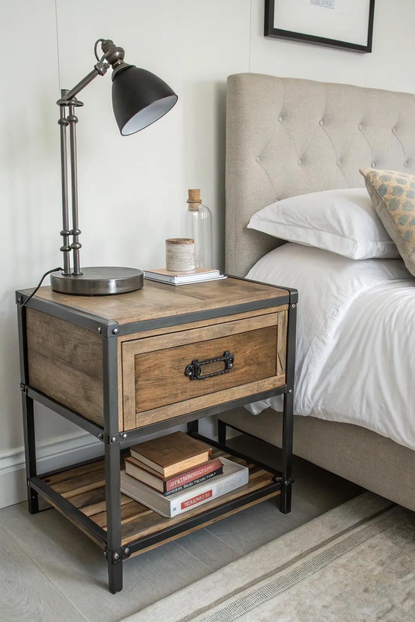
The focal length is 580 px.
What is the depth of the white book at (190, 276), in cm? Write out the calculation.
Opposite edges: (144, 277), (226, 277)
Actual size ~ 21.3 cm
Apparent size = 226 - 144 = 82 px
Depth = focal length * actual size / apparent size = 580 * 21.3 / 82 = 150.7 cm
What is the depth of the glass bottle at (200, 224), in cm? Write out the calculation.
Opposite edges: (198, 189), (199, 268)
Actual size ~ 23.5 cm
Apparent size = sqrt((199 - 198)**2 + (268 - 189)**2) = 79 px
Depth = focal length * actual size / apparent size = 580 * 23.5 / 79 = 172.5 cm
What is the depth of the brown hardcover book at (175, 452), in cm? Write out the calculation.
Opposite edges: (130, 450), (211, 453)
Actual size ~ 20.1 cm
Apparent size = sqrt((211 - 130)**2 + (453 - 450)**2) = 81 px
Depth = focal length * actual size / apparent size = 580 * 20.1 / 81 = 143.9 cm
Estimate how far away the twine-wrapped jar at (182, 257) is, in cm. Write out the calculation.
Opposite edges: (180, 238), (180, 272)
Actual size ~ 8.9 cm
Apparent size = 272 - 238 = 34 px
Depth = focal length * actual size / apparent size = 580 * 8.9 / 34 = 151.8 cm
